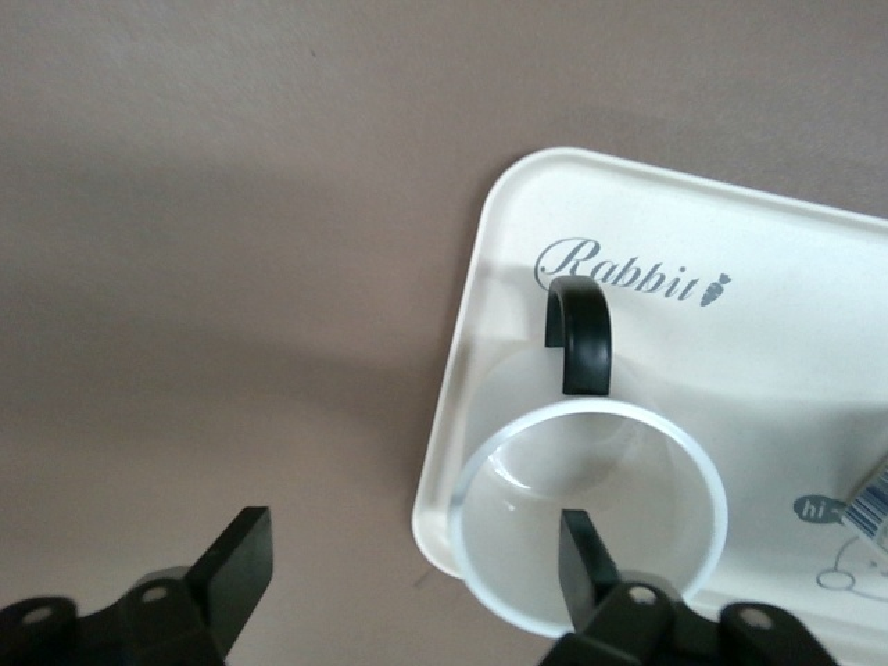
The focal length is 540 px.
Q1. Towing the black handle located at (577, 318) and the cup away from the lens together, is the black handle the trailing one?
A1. yes

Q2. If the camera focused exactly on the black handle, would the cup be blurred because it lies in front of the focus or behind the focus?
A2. behind the focus

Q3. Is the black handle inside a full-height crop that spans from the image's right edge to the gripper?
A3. yes

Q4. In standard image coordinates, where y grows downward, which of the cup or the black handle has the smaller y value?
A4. the black handle

